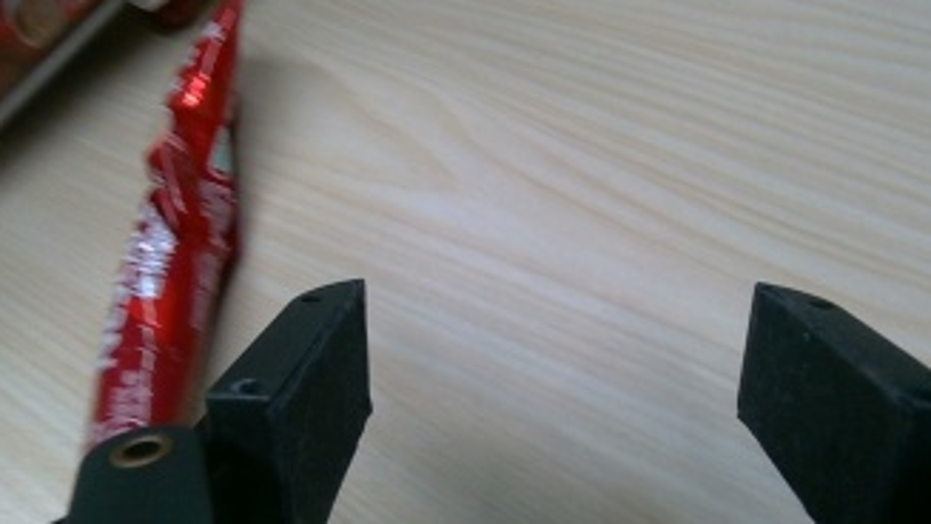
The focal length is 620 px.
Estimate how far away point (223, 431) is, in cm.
6.6
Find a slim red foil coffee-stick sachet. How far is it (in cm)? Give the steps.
Pixel: (183, 249)
Endpoints: (142, 209), (236, 232)
Apparent span = √((236 - 142)² + (232 - 209)²) = 97 px
Actual span ≈ 2.2 cm
Distance = focal length × actual span / apparent span = 620 × 2.2 / 97 = 14.1 cm
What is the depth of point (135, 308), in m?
0.125
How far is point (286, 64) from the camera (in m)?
0.195
